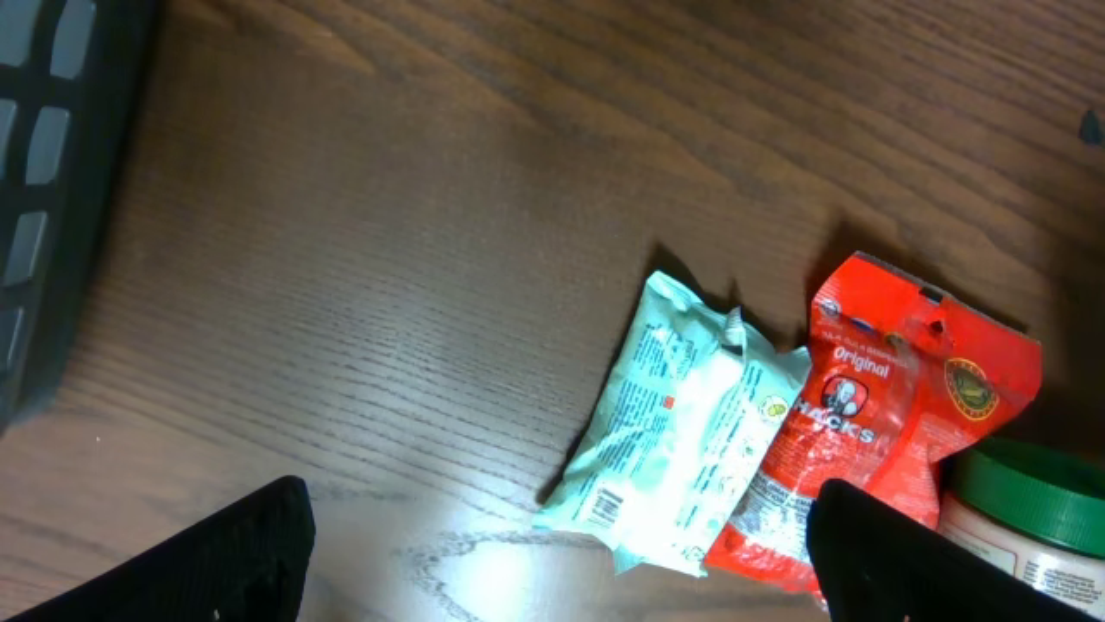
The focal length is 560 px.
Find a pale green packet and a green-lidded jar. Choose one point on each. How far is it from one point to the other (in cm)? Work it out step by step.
Pale green packet: pixel (700, 391), depth ≈ 23.7 cm
Green-lidded jar: pixel (1022, 510), depth ≈ 22.7 cm
Difference in the image plane ≈ 13.9 cm
Depth difference = 23.7 − 22.7 = 1.0 cm
Straight-line distance = √(difference in the image plane² + depth difference²) = √(13.9² + 1.0²) = 13.9 cm
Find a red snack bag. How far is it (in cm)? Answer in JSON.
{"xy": [926, 372], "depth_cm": 23.7}
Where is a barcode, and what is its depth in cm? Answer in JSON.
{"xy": [608, 503], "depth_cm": 25.1}
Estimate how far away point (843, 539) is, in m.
0.084
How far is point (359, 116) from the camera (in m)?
0.236
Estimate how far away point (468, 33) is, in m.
0.232
